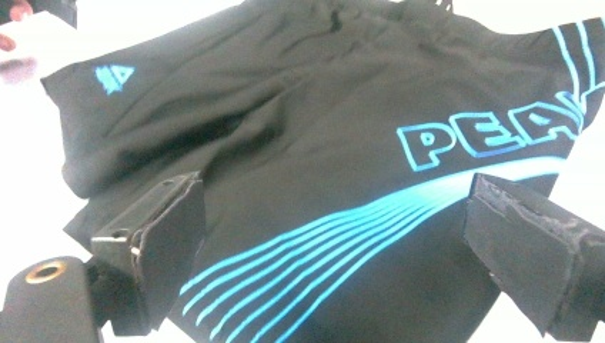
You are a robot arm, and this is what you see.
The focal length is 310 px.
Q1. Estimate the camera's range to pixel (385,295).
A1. 0.141 metres

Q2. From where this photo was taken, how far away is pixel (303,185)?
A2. 0.186 metres

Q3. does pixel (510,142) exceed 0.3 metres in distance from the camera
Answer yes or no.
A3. no

